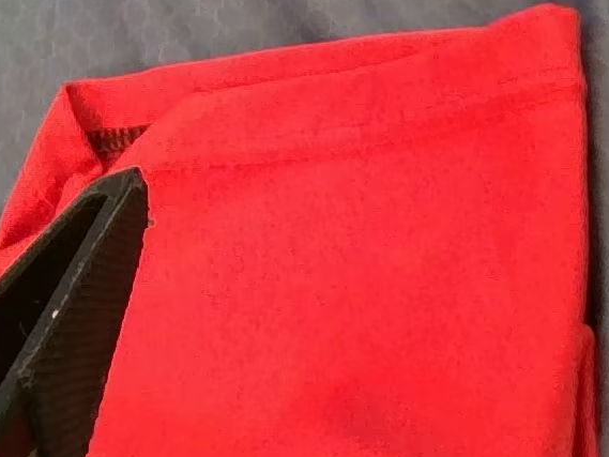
**Question:** More than 9.6 cm between the camera and point x=469, y=148? (Y/N)
**Answer:** Y

**Question:** Can you tell how much farther the camera is from point x=147, y=359 than from point x=515, y=39? I need it in centimeters. Digits only.
**Answer:** 2.6

**Question:** Depth reading at point x=328, y=234? I need it in centimeters. Digits only.
**Answer:** 16.3

**Question:** Next, the distance between point x=328, y=234 and point x=560, y=207. I need it in centimeters. Digits only.
**Answer:** 5.4

**Question:** Say the depth of point x=560, y=207. I need it in centimeters. Digits only.
**Answer:** 15.3

**Question:** Depth reading at point x=139, y=358? I need it in centimeters. Digits only.
**Answer:** 17.9

**Question:** what is distance between point x=99, y=272 and point x=139, y=358
I need it in centimeters. Digits only.
**Answer:** 8.8

